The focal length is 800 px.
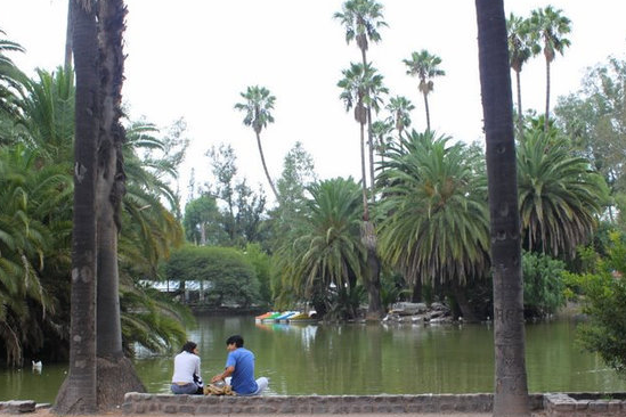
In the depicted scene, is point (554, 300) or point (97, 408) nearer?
point (97, 408)

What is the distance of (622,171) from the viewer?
51032 mm

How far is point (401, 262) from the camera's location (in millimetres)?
48508

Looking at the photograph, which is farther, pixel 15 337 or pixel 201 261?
pixel 201 261

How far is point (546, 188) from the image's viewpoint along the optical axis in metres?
48.3

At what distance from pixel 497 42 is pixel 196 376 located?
6.84m

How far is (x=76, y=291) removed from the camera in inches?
477

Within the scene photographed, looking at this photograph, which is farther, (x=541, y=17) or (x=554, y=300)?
(x=541, y=17)

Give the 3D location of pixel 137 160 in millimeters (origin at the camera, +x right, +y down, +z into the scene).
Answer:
(-6070, -1671, 27709)

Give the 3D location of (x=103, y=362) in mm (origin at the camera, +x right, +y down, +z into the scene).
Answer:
(-3388, 2497, 12857)

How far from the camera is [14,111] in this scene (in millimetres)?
29888

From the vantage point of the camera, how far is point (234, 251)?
73.7 m

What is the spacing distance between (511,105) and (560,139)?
135ft

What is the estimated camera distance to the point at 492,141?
35.2ft

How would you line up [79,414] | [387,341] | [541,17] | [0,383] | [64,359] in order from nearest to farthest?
[79,414]
[0,383]
[64,359]
[387,341]
[541,17]

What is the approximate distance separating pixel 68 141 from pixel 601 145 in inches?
1850

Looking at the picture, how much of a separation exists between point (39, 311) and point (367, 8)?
40517 mm

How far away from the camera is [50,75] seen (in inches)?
1084

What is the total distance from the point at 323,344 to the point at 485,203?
17621mm

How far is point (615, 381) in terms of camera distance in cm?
1740

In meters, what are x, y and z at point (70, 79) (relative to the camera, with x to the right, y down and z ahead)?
(-8.27, -4.40, 27.41)

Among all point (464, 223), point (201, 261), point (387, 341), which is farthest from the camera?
point (201, 261)

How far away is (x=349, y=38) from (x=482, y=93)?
49892 mm
